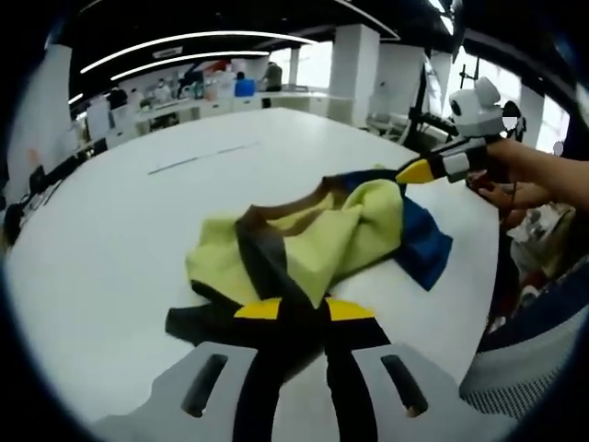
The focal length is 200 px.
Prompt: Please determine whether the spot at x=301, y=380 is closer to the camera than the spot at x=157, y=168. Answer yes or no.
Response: Yes

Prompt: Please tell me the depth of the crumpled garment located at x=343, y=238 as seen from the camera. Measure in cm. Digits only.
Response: 18

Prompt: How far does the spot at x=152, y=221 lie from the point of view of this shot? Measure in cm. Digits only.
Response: 22

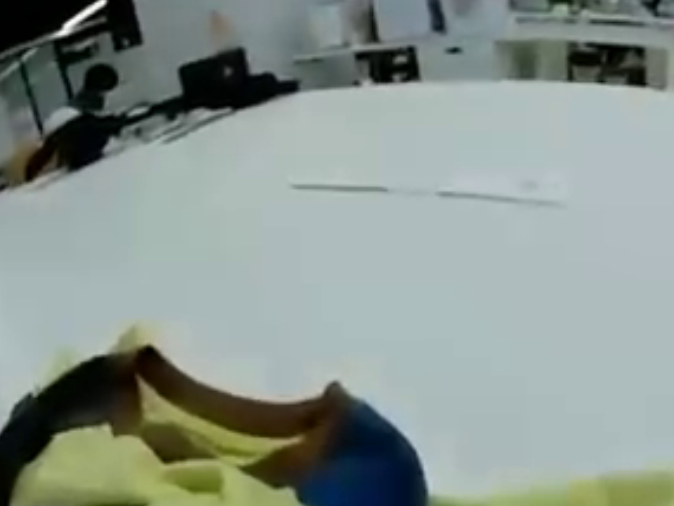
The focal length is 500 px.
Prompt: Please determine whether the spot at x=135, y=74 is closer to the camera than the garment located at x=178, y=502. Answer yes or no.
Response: No

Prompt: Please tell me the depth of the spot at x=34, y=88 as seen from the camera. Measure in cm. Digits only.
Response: 479

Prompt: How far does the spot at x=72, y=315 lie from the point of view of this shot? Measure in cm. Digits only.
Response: 41

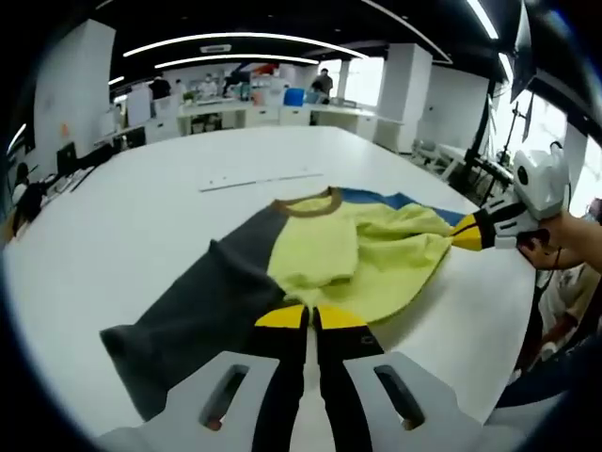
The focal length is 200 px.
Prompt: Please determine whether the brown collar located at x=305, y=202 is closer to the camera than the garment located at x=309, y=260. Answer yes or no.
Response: No

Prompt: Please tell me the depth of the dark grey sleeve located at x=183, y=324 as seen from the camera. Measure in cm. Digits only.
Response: 15

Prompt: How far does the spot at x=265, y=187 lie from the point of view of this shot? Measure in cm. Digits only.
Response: 40

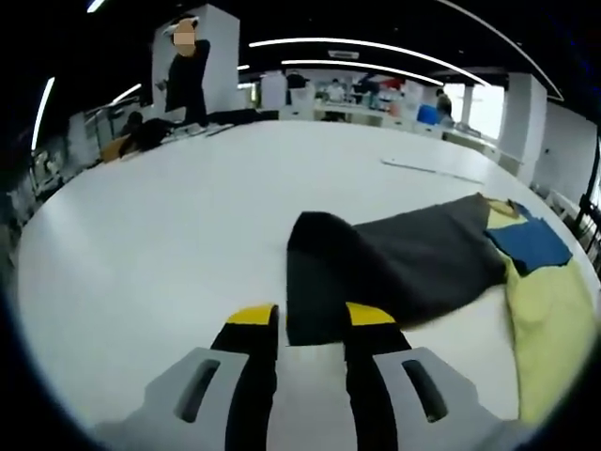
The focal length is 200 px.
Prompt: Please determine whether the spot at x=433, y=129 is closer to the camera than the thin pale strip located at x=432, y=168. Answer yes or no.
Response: No

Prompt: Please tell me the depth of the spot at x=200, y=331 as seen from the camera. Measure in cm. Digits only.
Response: 11

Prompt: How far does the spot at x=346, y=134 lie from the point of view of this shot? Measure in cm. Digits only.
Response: 64

